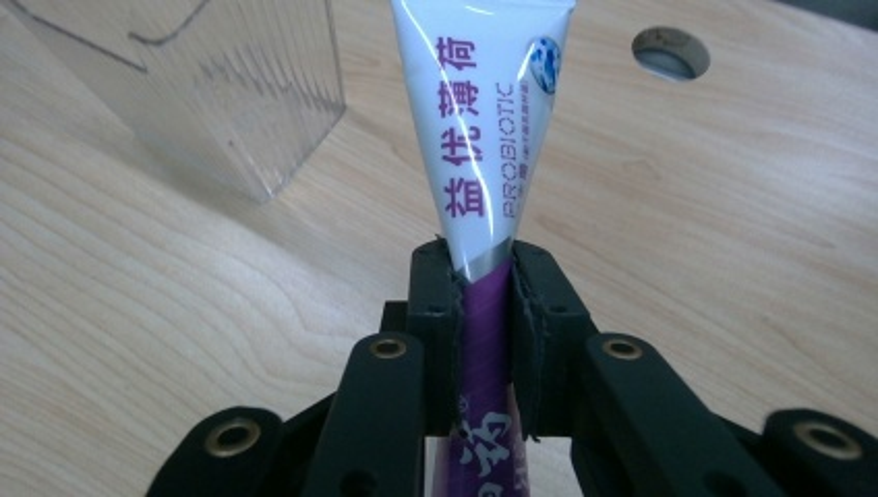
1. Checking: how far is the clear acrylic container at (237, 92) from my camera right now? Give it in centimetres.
17.9
